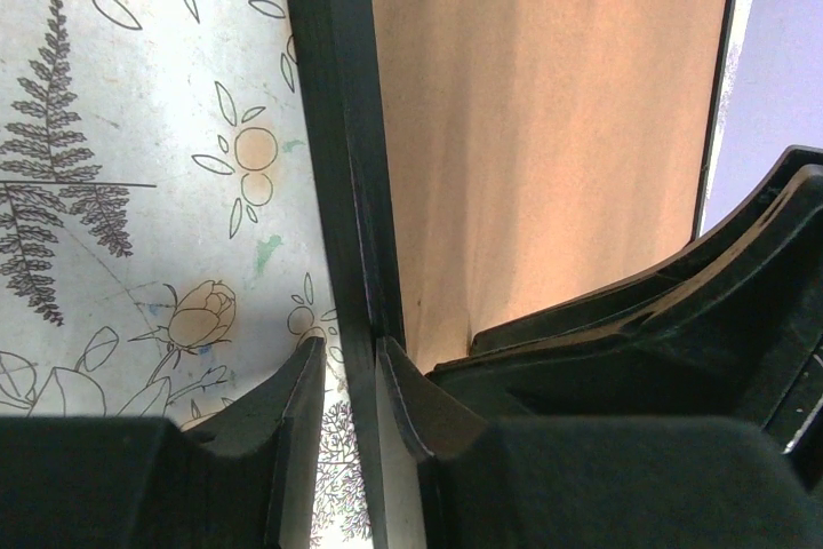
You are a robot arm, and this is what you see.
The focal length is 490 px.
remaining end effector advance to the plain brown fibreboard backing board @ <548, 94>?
0.117 metres

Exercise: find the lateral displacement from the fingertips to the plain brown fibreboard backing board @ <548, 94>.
right by 0.085 metres

